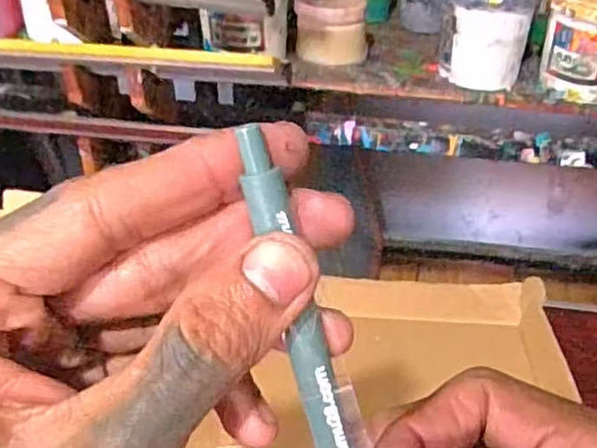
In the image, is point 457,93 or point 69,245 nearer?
point 69,245

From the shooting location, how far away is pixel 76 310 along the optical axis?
164 millimetres

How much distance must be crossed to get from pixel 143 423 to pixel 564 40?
2.604 ft

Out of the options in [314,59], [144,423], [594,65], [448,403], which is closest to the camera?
[144,423]

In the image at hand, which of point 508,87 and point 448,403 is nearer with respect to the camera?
point 448,403

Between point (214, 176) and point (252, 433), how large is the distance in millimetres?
67

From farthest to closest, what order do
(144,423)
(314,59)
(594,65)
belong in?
(314,59)
(594,65)
(144,423)

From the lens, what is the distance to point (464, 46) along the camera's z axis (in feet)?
2.725

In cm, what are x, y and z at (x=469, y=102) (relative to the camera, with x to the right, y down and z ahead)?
(21.9, -15.3, 83.6)

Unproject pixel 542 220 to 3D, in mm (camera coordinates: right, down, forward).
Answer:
(586, -10, 1539)

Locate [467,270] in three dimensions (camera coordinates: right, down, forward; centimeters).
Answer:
(41.4, 11.2, 157.8)

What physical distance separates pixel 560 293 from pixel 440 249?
0.317m

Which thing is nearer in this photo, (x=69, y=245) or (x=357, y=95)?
(x=69, y=245)

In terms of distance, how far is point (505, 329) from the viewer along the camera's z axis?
23.44 inches

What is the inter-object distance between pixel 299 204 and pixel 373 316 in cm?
47.7

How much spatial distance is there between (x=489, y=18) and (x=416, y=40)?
20.1 cm

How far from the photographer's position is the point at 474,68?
0.832 m

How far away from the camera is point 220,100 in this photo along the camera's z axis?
833 mm

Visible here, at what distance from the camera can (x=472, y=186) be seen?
5.028 feet

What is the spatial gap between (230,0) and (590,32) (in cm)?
42.2

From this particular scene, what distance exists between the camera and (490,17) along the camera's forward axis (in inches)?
31.21

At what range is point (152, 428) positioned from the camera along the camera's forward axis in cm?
13.7

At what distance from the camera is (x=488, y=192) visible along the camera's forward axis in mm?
1531
